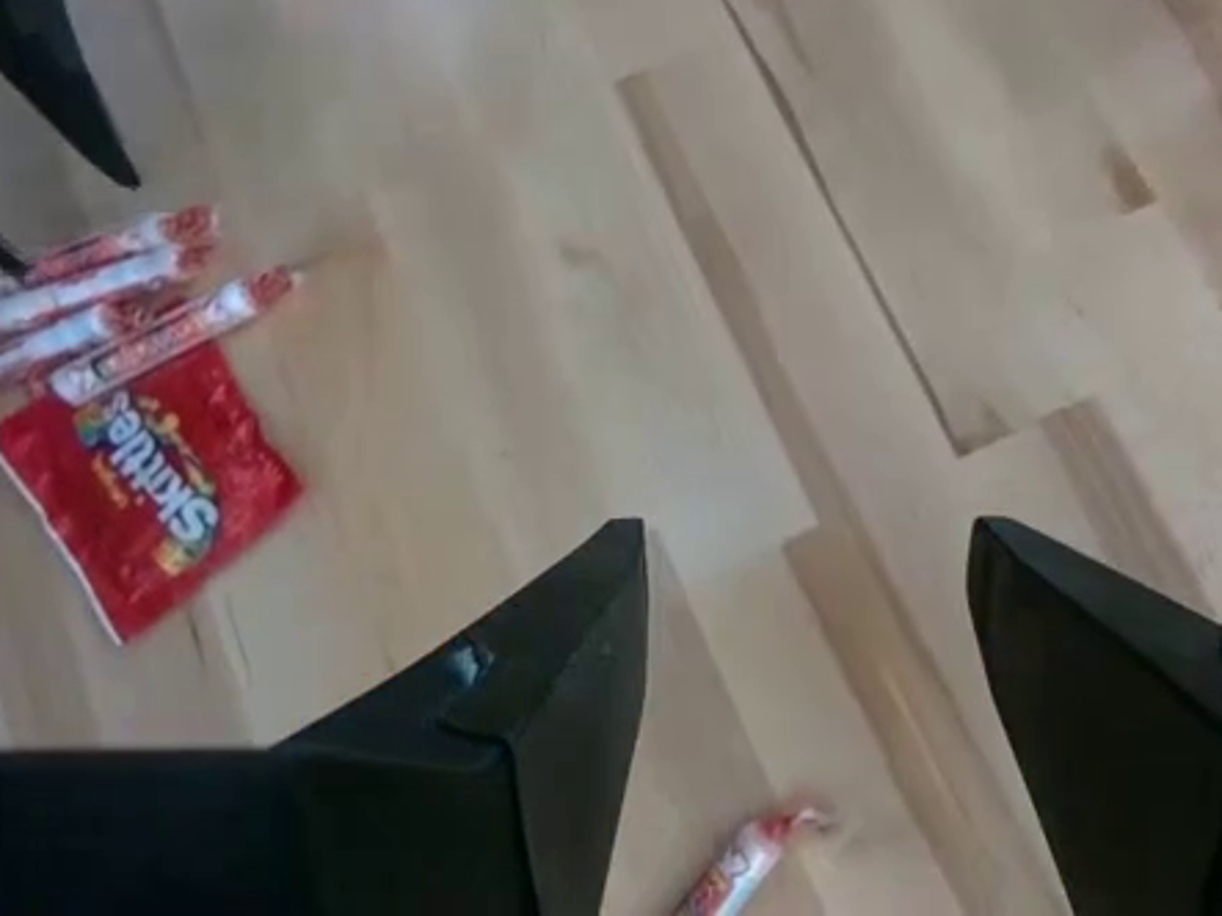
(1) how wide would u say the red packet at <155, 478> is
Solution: 7 cm
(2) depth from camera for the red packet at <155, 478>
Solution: 27 cm
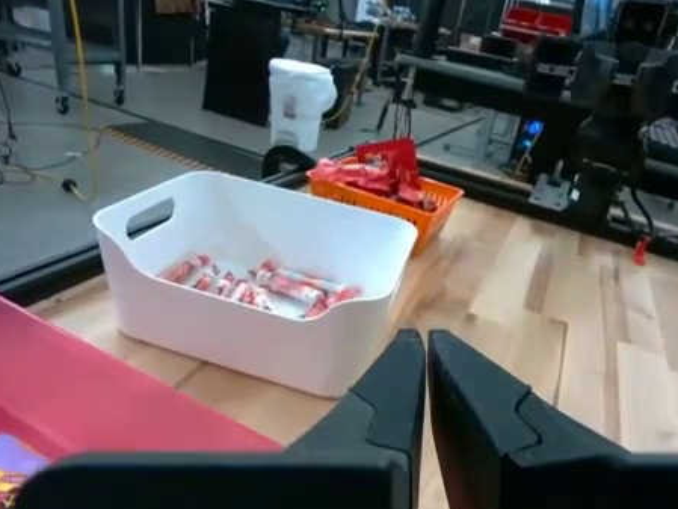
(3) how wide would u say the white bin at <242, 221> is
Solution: 18 cm
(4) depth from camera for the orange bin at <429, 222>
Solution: 49 cm
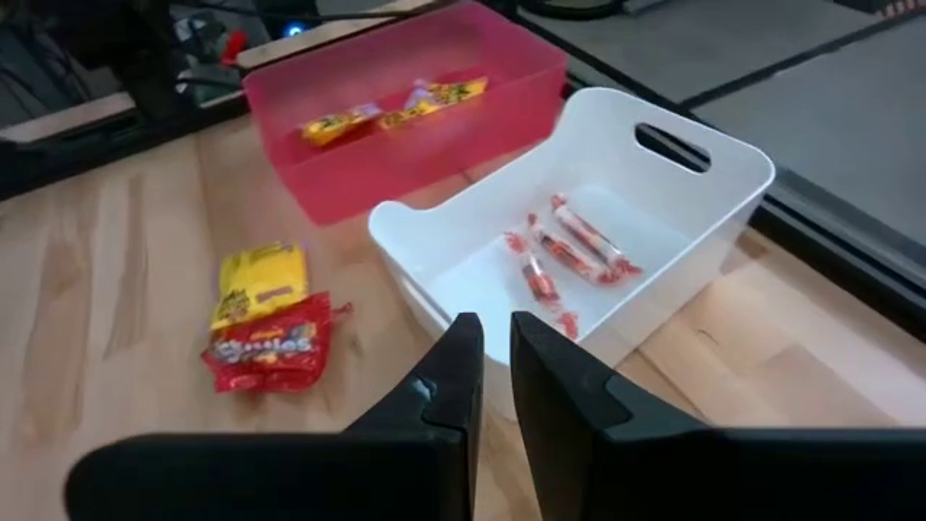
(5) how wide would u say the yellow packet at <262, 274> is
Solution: 6 cm
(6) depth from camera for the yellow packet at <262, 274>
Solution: 33 cm
